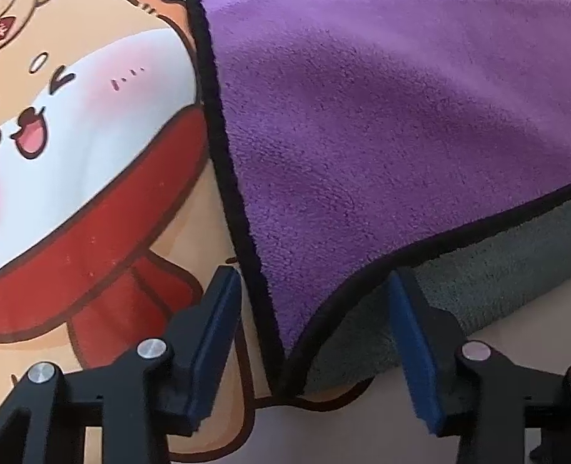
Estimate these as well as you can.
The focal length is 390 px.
Input: What's the camera's distance to the surface at x=152, y=274?
Output: 0.137 m
Input: What's the camera's distance to the surface at x=277, y=462?
Output: 0.132 m
Input: What's the camera's distance to the purple fleecy cloth towel @ x=393, y=57?
Output: 0.156 m
Input: What's the camera's distance to the cartoon tablecloth @ x=17, y=107?
Output: 0.138 m
Input: What's the camera's distance to the surface at x=181, y=164?
Output: 0.144 m
Input: What's the camera's distance to the surface at x=338, y=112?
Output: 0.149 m
Input: Work out how far the surface at x=558, y=215 is from the camera's viewpoint.
Output: 0.145 m
